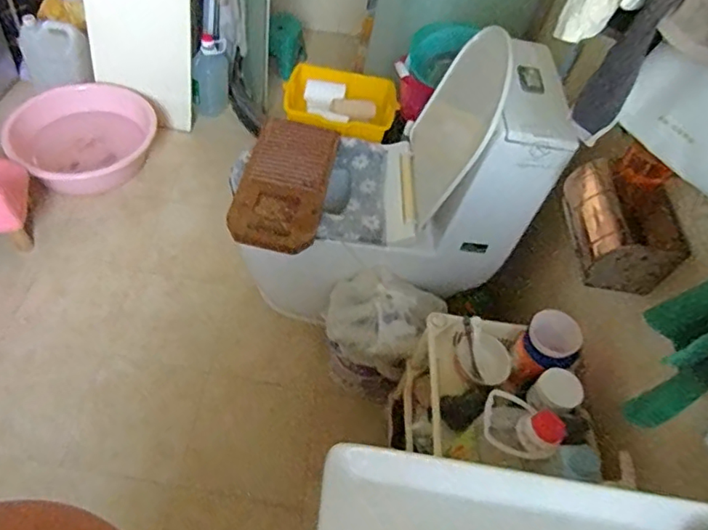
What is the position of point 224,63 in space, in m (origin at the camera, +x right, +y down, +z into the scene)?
(-0.504, -0.776, 1.944)

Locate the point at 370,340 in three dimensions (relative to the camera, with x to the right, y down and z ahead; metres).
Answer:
(0.030, 0.168, 1.216)

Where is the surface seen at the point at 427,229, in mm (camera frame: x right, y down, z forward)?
(163, -84, 1255)

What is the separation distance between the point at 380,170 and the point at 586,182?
0.558 metres

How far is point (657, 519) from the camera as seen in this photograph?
1.954ft

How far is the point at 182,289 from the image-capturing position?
1564mm

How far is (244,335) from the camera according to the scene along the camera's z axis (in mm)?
1525

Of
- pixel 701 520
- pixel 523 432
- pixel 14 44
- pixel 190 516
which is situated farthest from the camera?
pixel 14 44

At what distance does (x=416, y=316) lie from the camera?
48.06 inches

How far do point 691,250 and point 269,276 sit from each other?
1.126 meters

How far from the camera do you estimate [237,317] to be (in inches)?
60.89

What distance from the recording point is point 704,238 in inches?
32.20

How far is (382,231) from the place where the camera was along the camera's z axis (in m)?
1.247

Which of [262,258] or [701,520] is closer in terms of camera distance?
[701,520]

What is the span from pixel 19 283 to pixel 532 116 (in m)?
1.384

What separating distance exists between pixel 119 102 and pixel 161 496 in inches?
50.81

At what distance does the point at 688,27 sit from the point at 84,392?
1.433 m

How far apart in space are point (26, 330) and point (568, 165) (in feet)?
4.552

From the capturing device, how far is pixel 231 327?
153.0 cm

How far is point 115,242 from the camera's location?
5.346 feet

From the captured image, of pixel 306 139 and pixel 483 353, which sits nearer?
pixel 483 353

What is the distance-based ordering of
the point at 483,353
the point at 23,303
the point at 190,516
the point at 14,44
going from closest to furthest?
1. the point at 483,353
2. the point at 190,516
3. the point at 23,303
4. the point at 14,44

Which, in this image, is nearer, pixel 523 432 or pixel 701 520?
pixel 701 520
